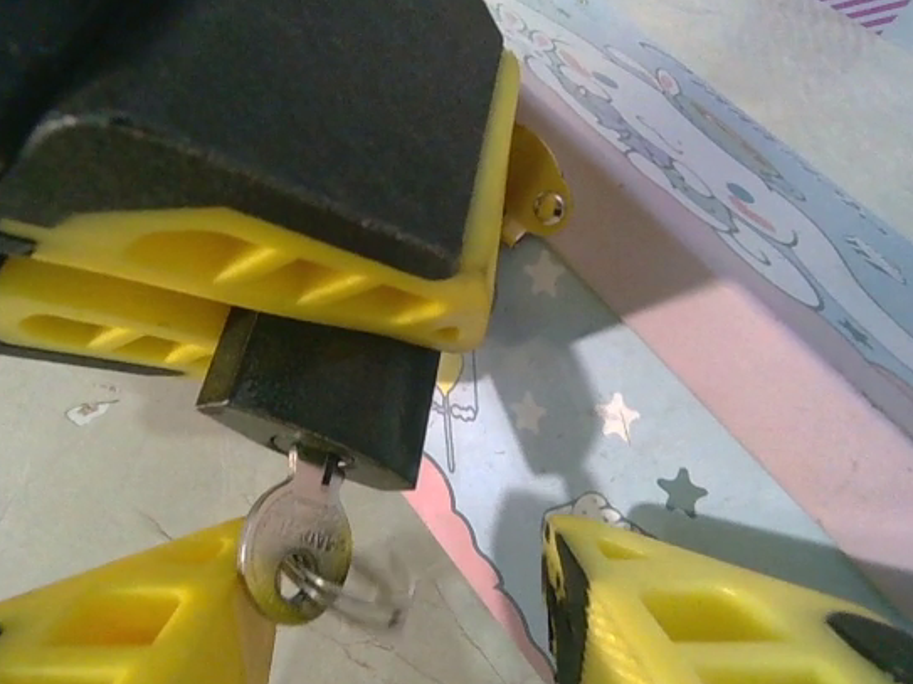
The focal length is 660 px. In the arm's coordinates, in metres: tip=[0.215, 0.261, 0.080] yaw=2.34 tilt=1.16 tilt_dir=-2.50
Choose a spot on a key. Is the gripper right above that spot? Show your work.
Key: at (296, 543)
Where the gripper would land: (327, 653)
Gap right in the image ≈ -0.018 m
Gap up in the image ≈ -0.004 m
Image right, in the arm's axes = (cos(yaw), sin(yaw)) = (cos(2.34), sin(2.34)) = (-0.696, 0.718)
Image up, in the arm's axes = (-sin(yaw), cos(yaw)) = (-0.718, -0.696)
Move = gap right × image right + gap up × image up = -0.018 × (-0.696, 0.718) + (-0.004) × (-0.718, -0.696) = (0.015, -0.010) m
Target = tip + move = (0.215, 0.261) + (0.015, -0.010) = (0.230, 0.251) m
Length of the move = √(0.015² + (-0.010)²) = 0.018 m
Lined up (within 0.02 m)? 0.018 < 0.02, so yes
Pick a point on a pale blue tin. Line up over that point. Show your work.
Pale blue tin: at (745, 315)
Where the gripper would land: (327, 653)
Gap right in the image ≈ 0.035 m
Gap up in the image ≈ 0.022 m
Image right, in the arm's axes = (cos(yaw), sin(yaw)) = (cos(2.34), sin(2.34)) = (-0.696, 0.718)
Image up, in the arm's axes = (-sin(yaw), cos(yaw)) = (-0.718, -0.696)
Move = gap right × image right + gap up × image up = 0.035 × (-0.696, 0.718) + 0.022 × (-0.718, -0.696) = (-0.040, 0.010) m
Target = tip + move = (0.215, 0.261) + (-0.040, 0.010) = (0.175, 0.271) m
Length of the move = √((-0.040)² + 0.010²) = 0.041 m
Already lined up (within 0.02 m)? 0.041 ≥ 0.02, so no
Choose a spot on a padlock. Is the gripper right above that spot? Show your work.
Padlock: at (332, 382)
Where the gripper would land: (327, 653)
Gap right in the image ≈ -0.016 m
Gap up in the image ≈ 0.012 m
Image right, in the arm's axes = (cos(yaw), sin(yaw)) = (cos(2.34), sin(2.34)) = (-0.696, 0.718)
Image up, in the arm's axes = (-sin(yaw), cos(yaw)) = (-0.718, -0.696)
Move = gap right × image right + gap up × image up = -0.016 × (-0.696, 0.718) + 0.012 × (-0.718, -0.696) = (0.003, -0.020) m
Target = tip + move = (0.215, 0.261) + (0.003, -0.020) = (0.218, 0.241) m
Length of the move = √(0.003² + (-0.020)²) = 0.02022 m
Lined up (within 0.02 m)? 0.02022 ≥ 0.02, so no
